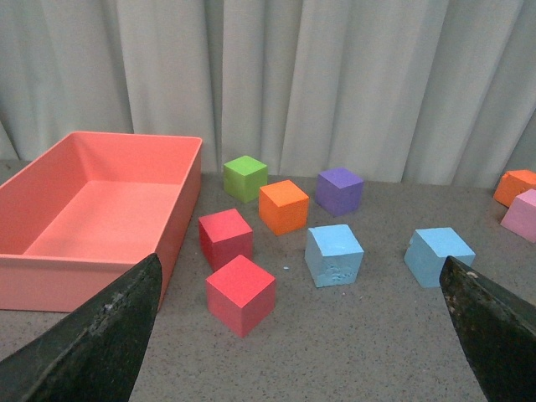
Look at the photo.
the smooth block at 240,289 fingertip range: 289 mm
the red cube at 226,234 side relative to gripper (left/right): left
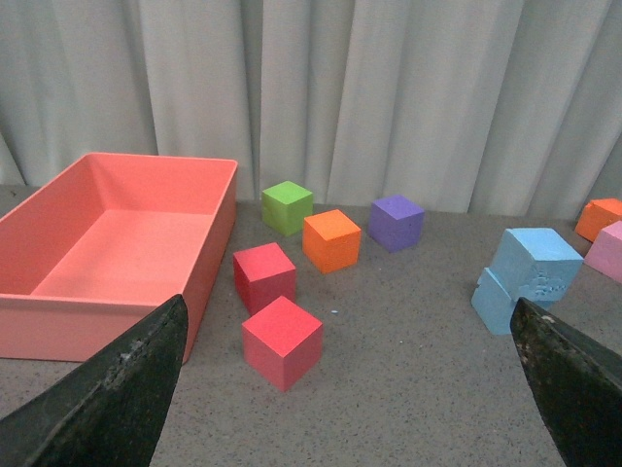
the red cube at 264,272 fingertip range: 360 mm
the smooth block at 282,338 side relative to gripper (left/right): left
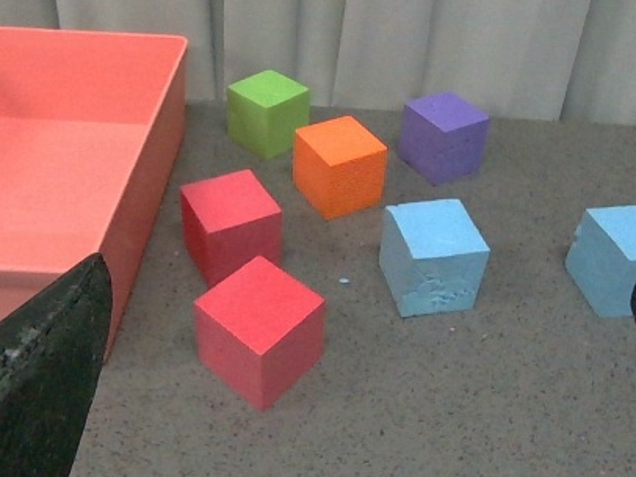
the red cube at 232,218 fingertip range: 361 mm
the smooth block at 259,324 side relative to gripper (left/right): left
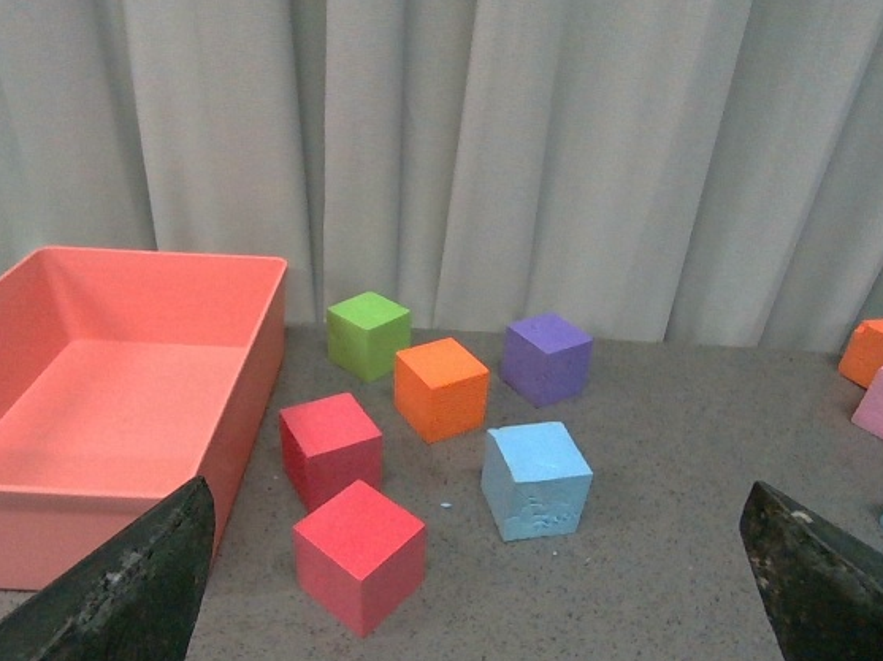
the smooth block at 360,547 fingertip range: 288 mm
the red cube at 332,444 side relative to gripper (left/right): left
